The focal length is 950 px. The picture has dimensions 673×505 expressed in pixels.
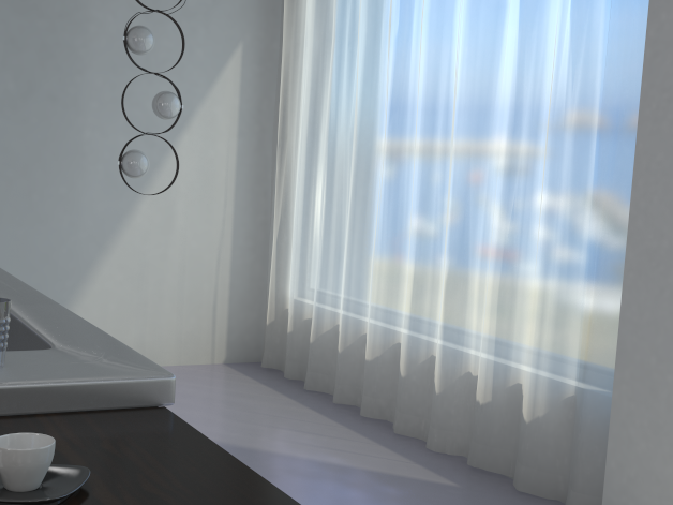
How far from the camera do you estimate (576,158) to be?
384 cm

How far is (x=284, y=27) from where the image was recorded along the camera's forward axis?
6.10m

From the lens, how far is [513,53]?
413 centimetres

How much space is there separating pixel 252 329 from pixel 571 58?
333 centimetres

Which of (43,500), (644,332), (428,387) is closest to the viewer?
(43,500)

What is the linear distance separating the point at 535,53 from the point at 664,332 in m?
1.39

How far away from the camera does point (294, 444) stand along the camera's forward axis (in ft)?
15.0

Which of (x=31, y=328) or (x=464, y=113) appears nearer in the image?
(x=31, y=328)

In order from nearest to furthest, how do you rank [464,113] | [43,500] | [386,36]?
[43,500], [464,113], [386,36]

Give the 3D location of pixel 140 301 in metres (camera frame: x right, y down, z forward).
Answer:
(-1.26, 0.32, 6.09)

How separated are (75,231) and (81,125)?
643 millimetres

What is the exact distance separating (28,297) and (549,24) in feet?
8.26

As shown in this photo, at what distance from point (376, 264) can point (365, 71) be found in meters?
1.06

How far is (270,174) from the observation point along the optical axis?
21.2 feet

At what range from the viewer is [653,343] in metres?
3.37

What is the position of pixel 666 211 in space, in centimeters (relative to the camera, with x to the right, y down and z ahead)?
(115, -14, 334)

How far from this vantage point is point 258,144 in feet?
21.0

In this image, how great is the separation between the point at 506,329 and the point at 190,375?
2.47 m

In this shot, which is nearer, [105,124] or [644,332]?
[644,332]

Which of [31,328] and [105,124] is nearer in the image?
[31,328]

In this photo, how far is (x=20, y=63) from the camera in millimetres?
5593

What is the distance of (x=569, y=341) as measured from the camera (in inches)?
153

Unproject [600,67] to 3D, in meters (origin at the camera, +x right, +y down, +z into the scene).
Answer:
(1.05, -0.73, 3.79)
